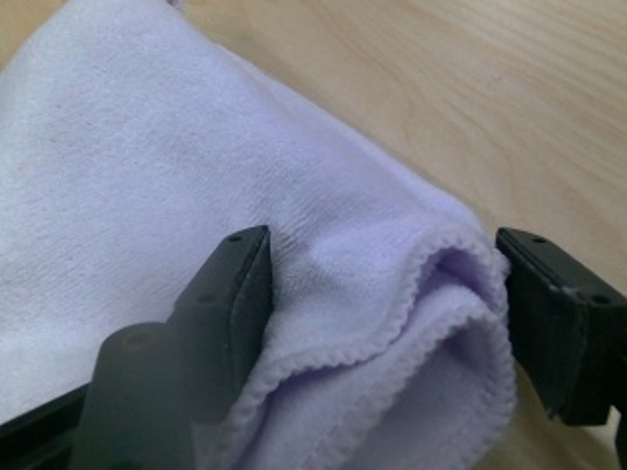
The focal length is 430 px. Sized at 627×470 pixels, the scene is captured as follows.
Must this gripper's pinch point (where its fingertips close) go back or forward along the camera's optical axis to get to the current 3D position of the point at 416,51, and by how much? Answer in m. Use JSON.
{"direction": "forward", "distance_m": 0.040}

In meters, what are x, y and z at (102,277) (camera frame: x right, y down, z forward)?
(-0.059, 0.012, 0.124)

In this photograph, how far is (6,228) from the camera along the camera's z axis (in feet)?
0.435

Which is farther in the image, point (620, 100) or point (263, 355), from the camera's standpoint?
point (620, 100)

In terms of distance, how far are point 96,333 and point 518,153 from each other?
0.129 metres

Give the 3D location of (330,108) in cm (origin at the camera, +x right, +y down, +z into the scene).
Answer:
(0.6, -4.4, 14.9)

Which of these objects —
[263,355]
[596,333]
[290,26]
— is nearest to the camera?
[596,333]

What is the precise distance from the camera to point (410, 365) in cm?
7.3

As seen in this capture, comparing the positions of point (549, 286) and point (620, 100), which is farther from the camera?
point (620, 100)

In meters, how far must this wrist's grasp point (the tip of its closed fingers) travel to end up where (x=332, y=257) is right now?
0.023

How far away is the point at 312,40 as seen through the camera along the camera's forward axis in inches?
6.62

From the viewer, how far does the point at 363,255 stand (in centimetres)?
8.7

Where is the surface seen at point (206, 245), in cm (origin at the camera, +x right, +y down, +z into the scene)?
(-2.8, 0.3, 11.6)

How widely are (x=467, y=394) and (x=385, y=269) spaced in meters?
0.029

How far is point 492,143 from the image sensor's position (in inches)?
4.96

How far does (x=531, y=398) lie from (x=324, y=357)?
4.8cm

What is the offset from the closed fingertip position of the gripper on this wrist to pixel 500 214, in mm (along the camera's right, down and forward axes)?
(35, -12, 4)

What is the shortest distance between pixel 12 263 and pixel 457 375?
0.415 ft

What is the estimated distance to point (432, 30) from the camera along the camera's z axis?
0.506ft

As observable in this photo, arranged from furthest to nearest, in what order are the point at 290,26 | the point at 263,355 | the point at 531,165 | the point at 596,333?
the point at 290,26 → the point at 531,165 → the point at 263,355 → the point at 596,333

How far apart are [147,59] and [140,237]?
58mm

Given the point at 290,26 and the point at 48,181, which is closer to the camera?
the point at 48,181

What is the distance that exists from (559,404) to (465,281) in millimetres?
26

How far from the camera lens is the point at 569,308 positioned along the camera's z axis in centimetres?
6.6

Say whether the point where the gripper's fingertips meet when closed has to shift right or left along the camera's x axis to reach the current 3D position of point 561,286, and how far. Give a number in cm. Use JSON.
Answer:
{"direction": "right", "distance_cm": 2.4}

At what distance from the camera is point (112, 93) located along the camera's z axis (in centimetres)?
13.8

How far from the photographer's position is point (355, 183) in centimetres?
9.6
